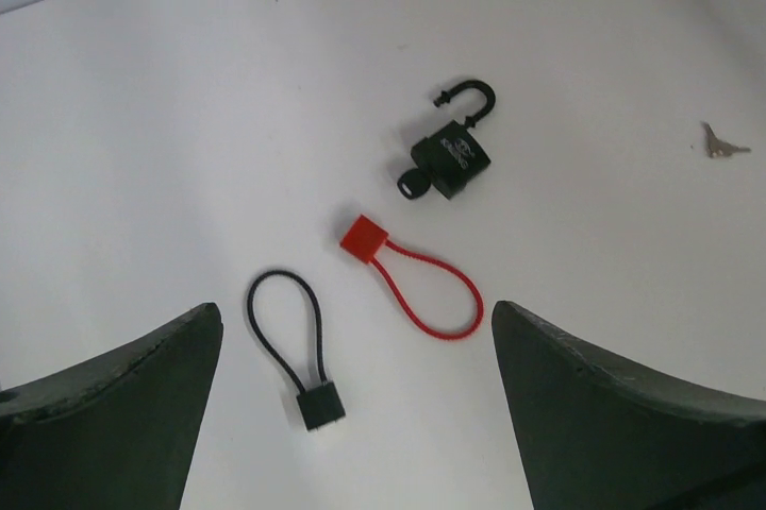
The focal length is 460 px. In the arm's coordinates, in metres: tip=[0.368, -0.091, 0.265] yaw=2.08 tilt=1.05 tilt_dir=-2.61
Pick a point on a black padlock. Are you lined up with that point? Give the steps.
Black padlock: at (449, 156)
Spot straight below the gripper: (370, 325)
Gap right in the image ≈ 0.070 m
Gap up in the image ≈ 0.144 m
Image right, in the arm's axes = (cos(yaw), sin(yaw)) = (cos(2.08), sin(2.08)) = (-0.487, 0.873)
Image up, in the arm's axes = (-sin(yaw), cos(yaw)) = (-0.873, -0.487)
Move = gap right × image right + gap up × image up = 0.070 × (-0.487, 0.873) + 0.144 × (-0.873, -0.487) = (-0.160, -0.009) m
New position = tip + move = (0.368, -0.091) + (-0.160, -0.009) = (0.208, -0.100) m
Distance to move = √((-0.160)² + (-0.009)²) = 0.160 m
Lined up (within 0.02 m)? 0.160 ≥ 0.02, so no
